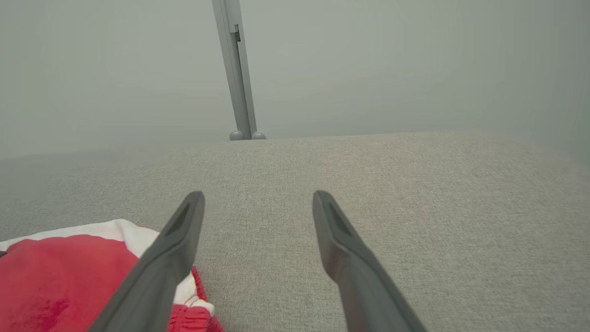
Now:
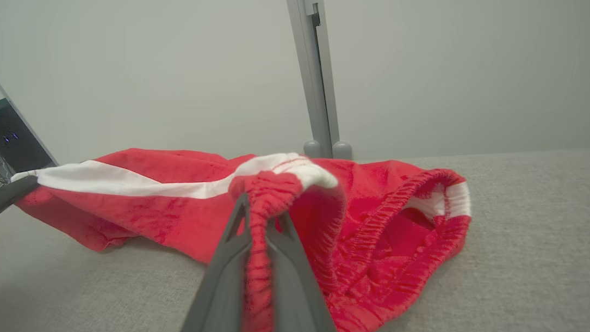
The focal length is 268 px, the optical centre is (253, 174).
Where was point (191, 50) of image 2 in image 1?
[134, 48]
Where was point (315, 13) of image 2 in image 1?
[236, 31]
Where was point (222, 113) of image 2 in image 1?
[161, 104]
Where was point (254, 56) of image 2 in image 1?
[189, 59]
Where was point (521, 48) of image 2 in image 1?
[369, 71]
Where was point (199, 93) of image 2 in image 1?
[140, 86]
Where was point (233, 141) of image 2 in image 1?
[169, 129]
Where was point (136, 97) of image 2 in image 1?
[77, 85]
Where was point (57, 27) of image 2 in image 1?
out of view
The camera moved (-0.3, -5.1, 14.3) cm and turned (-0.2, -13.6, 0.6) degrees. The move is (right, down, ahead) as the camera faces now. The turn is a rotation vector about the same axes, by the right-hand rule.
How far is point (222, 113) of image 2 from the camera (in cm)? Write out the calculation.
Match in image 1: (161, 104)
Lens distortion: small
Corrected for the turn = (161, 104) rotated by (0.2, 13.6, -0.6) degrees = (227, 107)
Shift in y = 107 - 113 = -6 px, too small to triangulate
Depth: about 63.8 cm
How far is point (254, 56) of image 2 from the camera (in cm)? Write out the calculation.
Match in image 1: (189, 59)
Lens distortion: small
Corrected for the turn = (189, 59) rotated by (0.2, 13.6, -0.6) degrees = (253, 61)
Shift in y = 61 - 56 = 5 px, too small to triangulate
Depth: about 53.4 cm
